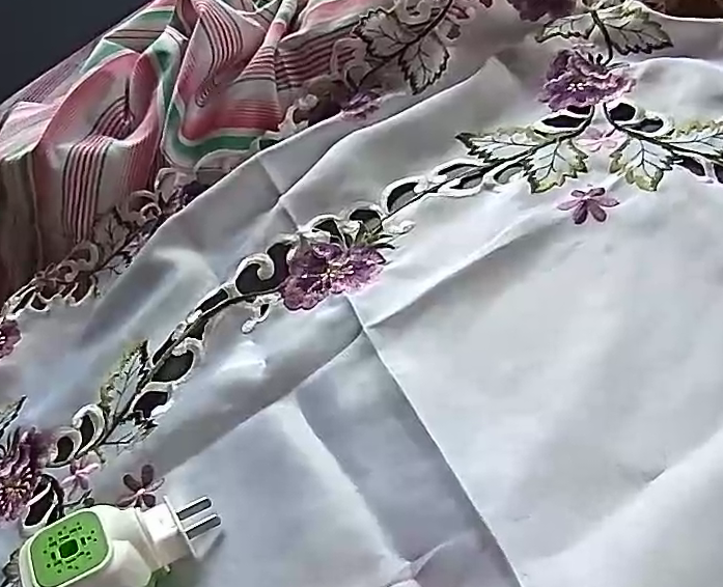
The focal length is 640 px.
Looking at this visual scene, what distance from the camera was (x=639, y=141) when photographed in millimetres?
330

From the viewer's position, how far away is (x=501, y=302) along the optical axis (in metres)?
0.28

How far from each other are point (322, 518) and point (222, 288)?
0.17 meters

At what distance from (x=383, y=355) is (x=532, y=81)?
241 mm

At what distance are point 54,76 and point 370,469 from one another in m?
0.73

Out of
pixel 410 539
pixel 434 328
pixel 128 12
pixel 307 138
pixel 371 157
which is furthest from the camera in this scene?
pixel 128 12

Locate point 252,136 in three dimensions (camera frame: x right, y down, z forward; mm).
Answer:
(-76, -117, 451)

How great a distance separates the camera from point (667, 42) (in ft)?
1.27

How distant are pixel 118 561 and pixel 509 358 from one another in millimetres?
181

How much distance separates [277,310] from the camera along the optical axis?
0.34 meters

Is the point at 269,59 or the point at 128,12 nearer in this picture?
the point at 269,59

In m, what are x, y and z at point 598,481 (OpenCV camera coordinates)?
(0.083, 0.061, 0.204)

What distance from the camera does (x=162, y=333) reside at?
0.38 m

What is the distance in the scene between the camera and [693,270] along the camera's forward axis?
25.4cm

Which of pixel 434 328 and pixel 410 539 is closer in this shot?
pixel 410 539

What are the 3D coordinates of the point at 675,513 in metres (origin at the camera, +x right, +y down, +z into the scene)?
(0.106, 0.066, 0.183)

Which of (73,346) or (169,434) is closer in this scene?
(169,434)

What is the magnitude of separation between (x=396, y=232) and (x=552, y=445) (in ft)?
0.55

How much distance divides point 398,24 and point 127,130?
9.49 inches

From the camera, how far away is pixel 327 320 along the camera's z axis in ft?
1.05

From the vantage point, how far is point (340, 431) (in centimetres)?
26.6

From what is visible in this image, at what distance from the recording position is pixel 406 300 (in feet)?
1.01

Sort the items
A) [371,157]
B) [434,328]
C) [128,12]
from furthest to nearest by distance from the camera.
[128,12] → [371,157] → [434,328]
